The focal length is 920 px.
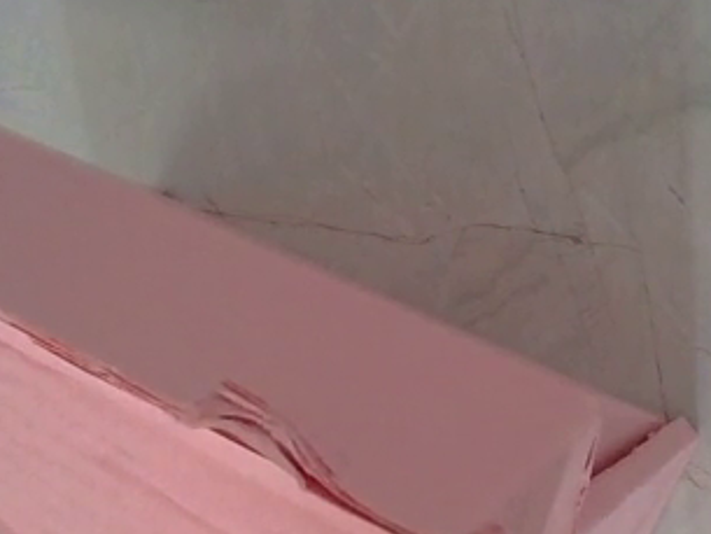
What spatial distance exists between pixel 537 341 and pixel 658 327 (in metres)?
0.028

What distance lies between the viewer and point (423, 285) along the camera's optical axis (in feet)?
0.721

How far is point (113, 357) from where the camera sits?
0.104 m

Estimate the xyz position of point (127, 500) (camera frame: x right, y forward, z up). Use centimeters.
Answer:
(-2.9, 11.9, -3.0)

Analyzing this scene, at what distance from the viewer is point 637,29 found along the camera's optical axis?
0.642ft

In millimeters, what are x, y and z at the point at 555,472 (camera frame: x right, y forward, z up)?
(21, 93, -22)

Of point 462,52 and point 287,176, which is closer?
point 462,52

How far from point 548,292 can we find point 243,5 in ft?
0.354

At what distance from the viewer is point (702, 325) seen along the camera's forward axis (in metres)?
0.188

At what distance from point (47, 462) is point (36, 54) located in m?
0.181

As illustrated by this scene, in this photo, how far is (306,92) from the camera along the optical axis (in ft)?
0.772

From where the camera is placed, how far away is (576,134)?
202 millimetres

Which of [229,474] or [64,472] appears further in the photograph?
[64,472]

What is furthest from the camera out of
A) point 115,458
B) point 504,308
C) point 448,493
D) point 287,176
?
point 287,176

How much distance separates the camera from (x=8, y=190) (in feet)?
0.436

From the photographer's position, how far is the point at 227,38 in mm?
247

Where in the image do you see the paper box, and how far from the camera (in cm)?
(192, 341), 10.6 cm
